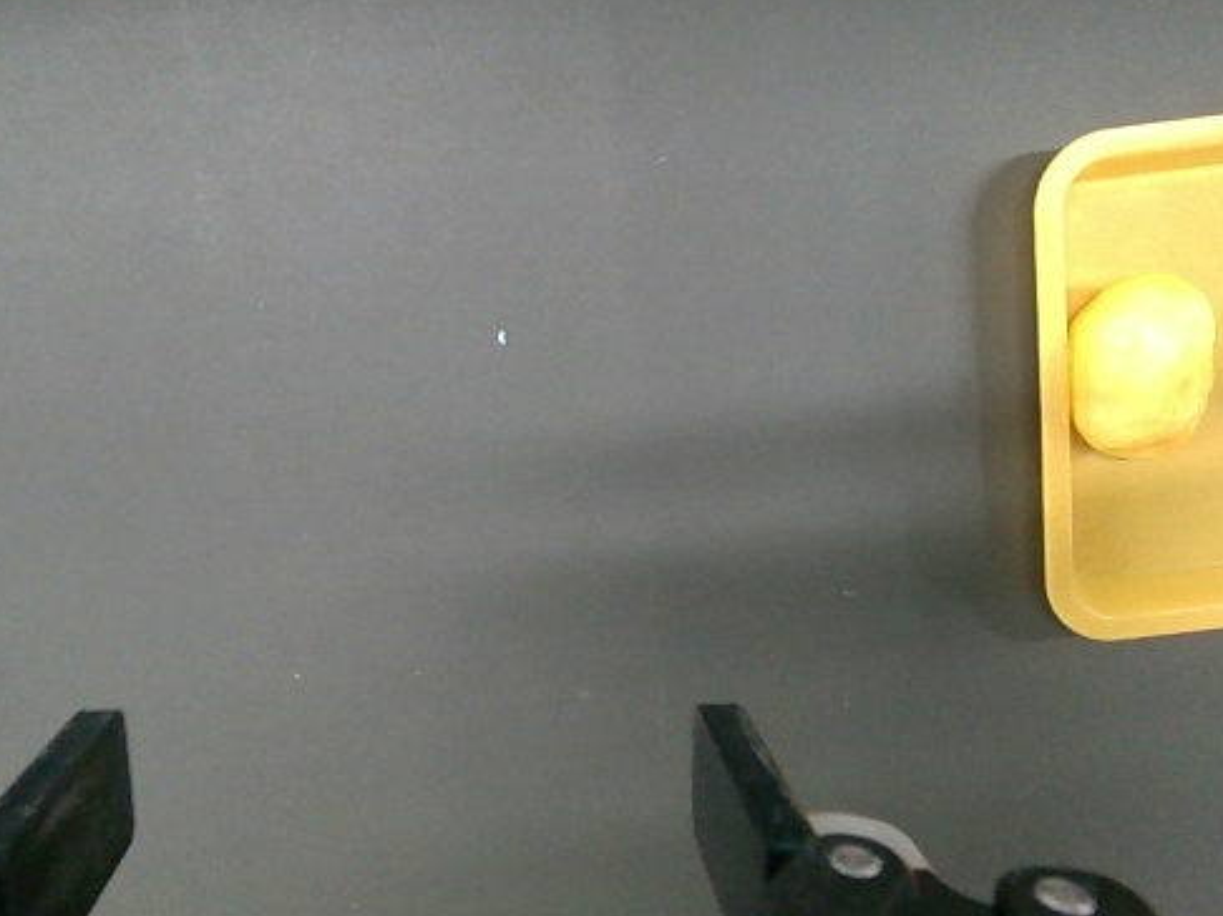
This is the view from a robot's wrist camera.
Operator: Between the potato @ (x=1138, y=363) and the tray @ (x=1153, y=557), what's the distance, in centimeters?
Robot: I get 13.3 centimeters.
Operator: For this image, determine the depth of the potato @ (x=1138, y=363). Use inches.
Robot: The camera is 18.5 inches from the potato @ (x=1138, y=363).
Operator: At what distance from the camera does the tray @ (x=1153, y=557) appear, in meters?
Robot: Around 0.533 meters.
